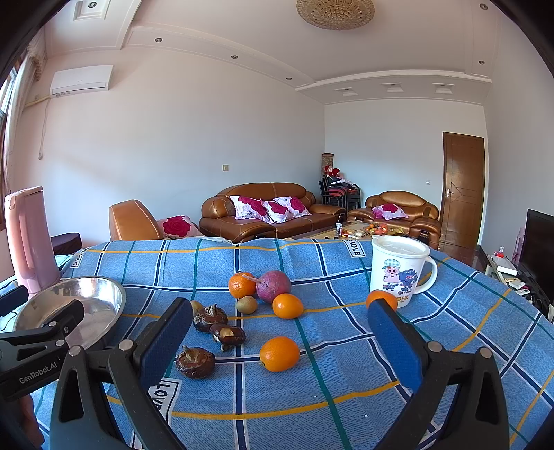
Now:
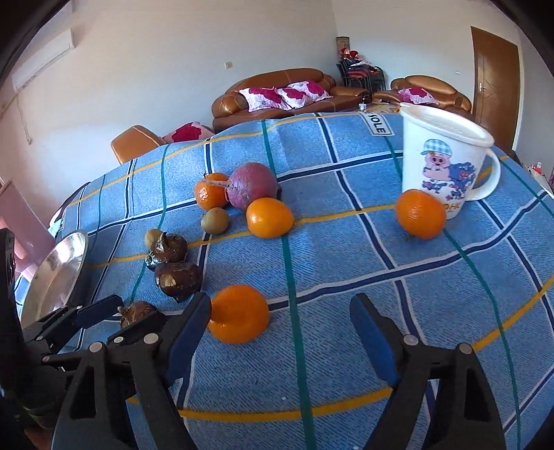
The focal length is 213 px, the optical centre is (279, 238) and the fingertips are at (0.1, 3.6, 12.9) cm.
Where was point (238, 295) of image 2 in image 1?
[283, 340]
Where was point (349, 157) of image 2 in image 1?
[335, 272]
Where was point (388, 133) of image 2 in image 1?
[362, 255]
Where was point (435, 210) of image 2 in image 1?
[391, 301]
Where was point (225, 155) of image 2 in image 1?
[250, 261]
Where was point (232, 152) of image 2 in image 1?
[255, 259]
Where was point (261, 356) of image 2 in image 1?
[294, 379]
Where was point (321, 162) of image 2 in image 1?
[316, 275]
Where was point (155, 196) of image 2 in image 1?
[187, 277]
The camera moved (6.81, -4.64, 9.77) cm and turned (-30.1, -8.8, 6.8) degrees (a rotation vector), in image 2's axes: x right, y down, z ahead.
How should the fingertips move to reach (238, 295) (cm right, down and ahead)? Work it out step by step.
Same point in image 1: (283, 340)
Lens distortion: small
Corrected for the turn = (283, 340) rotated by (30.1, 8.8, -6.8) degrees = (320, 219)
Disparity in x = 320 - 238 = 82 px
Pixels from centre = 320 - 279 = 41 px
Depth = (focal length · move right - pixels from centre · move ahead) / disparity = (213 · 6.81 - 41 · 9.77) / 82 = (1450.53 - 400.57) / 82 = 1049.96 / 82 = 12.8 cm
Right of the camera ≈ -2.6 cm
Down from the camera ≈ 3.5 cm
Offset = (right, down, depth) - fingertips = (-2.6, 3.5, 12.8) - (0.1, 3.6, 12.9) = (-2.7, -0.1, -0.1) cm
If I closed now, would that point be between the fingertips? maybe
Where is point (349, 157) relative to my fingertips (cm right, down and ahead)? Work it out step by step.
Same point in image 1: (335, 272)
Lens distortion: too large to triangulate
Depth by eye ≈ 23.9 cm
Right of the camera ≈ 8.6 cm
Down from the camera ≈ -9.9 cm
Offset = (right, down, depth) - fingertips = (8.6, -9.9, 23.9) - (0.1, 3.6, 12.9) = (8.5, -13.5, 11.0) cm
If I closed now, would that point be between the fingertips? no
